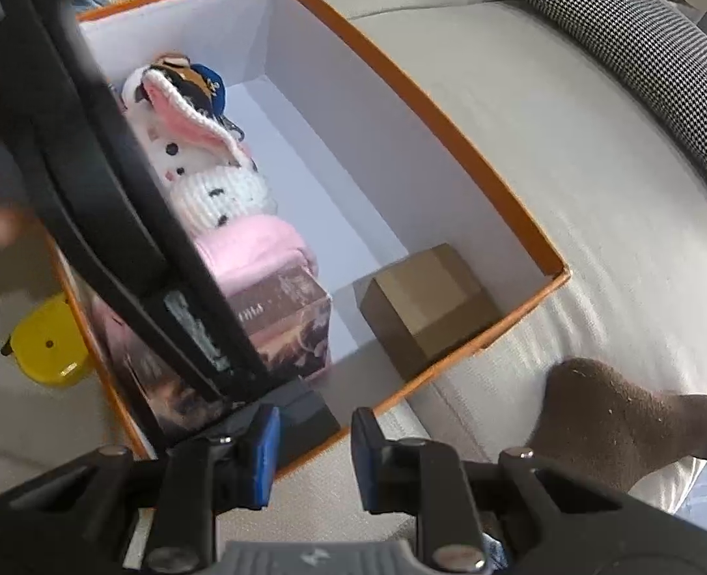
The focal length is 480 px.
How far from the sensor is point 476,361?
0.292m

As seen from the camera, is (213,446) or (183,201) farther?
(183,201)

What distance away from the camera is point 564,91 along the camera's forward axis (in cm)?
46.4

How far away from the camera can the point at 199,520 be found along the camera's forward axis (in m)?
0.061

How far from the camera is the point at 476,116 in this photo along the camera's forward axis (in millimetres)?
408

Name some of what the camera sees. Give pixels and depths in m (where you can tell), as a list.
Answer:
- checked cushion (678, 79): 0.431 m
- brown sock (632, 424): 0.256 m
- photo card box (287, 307)
- pink pouch (254, 249): 0.204 m
- orange box (458, 142): 0.233 m

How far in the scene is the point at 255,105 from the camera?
13.46 inches

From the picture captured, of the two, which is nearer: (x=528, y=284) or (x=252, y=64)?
(x=528, y=284)

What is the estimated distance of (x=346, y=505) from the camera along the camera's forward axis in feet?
0.770

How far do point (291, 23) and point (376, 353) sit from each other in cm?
22.3

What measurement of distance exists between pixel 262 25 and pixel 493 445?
1.050 ft

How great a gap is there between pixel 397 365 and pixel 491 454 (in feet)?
0.266

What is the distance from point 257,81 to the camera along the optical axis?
1.162 ft

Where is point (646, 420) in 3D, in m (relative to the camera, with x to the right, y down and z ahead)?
(0.186, 0.080, 0.257)

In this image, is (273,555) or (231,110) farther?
(231,110)

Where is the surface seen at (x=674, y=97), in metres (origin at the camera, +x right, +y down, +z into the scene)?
(0.372, -0.219, 0.439)

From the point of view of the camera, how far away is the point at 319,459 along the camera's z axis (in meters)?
0.242

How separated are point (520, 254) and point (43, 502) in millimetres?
216
